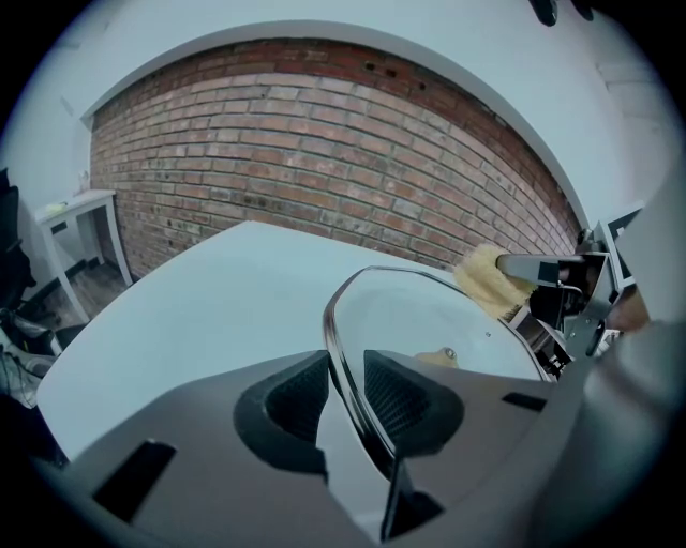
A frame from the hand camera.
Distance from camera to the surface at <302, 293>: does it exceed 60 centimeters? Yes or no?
no
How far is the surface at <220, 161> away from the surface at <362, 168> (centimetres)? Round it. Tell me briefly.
The distance is about 55 centimeters.
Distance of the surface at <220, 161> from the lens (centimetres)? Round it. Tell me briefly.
45 centimeters.
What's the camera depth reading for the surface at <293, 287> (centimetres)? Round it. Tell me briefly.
That's 25 centimeters.
